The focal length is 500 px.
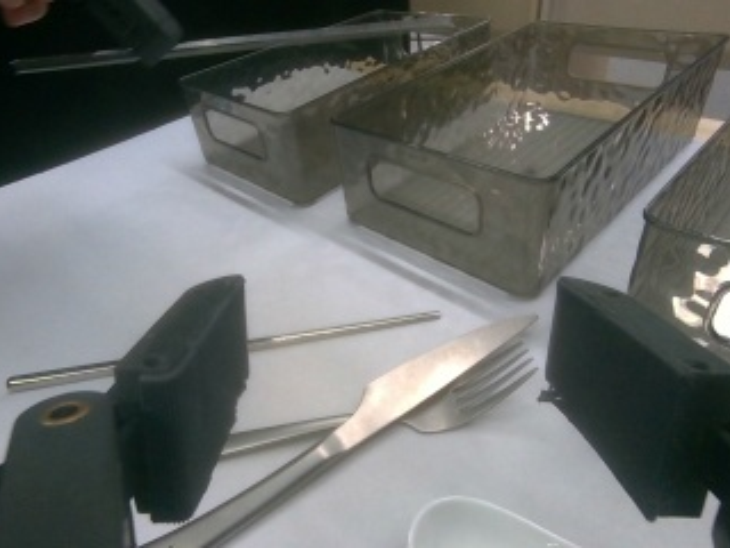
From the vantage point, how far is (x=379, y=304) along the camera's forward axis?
29.2cm

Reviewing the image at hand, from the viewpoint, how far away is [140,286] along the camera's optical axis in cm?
32.9

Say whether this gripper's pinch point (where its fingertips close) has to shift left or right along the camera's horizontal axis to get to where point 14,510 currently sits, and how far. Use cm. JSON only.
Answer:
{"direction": "left", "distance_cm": 4.2}

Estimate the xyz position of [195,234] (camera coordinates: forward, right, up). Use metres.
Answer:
(0.374, -0.129, 0.030)

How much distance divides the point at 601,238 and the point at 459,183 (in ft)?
0.379

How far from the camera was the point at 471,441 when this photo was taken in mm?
217

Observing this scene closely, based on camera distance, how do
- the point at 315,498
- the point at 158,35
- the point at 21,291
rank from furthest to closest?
the point at 21,291 → the point at 158,35 → the point at 315,498

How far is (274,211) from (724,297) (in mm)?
291

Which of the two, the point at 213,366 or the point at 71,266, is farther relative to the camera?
the point at 71,266

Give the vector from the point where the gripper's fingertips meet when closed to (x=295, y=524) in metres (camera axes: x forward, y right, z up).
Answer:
(0.083, -0.034, -0.093)

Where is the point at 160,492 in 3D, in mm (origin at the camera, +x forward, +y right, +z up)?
(70, -29, -31)

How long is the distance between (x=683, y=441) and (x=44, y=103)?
109.0 centimetres

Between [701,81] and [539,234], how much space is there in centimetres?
21.4

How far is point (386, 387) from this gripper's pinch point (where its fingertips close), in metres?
0.133

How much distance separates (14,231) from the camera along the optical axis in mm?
403

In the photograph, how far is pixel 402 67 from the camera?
404mm

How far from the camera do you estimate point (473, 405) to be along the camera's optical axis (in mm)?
229

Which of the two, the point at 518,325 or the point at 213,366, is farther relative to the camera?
the point at 518,325

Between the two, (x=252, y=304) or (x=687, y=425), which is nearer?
(x=687, y=425)

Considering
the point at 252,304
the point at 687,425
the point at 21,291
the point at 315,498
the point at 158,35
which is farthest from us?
the point at 21,291

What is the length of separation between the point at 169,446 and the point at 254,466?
16.2cm

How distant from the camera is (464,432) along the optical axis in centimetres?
22.1

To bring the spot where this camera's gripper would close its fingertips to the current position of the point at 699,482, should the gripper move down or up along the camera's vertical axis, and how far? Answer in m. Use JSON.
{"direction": "down", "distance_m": 0.023}

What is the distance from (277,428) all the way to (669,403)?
0.190 m

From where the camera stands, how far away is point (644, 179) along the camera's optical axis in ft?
1.124

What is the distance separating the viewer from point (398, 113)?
0.365 m

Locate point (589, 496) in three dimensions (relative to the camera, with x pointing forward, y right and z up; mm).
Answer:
(194, 87, -87)
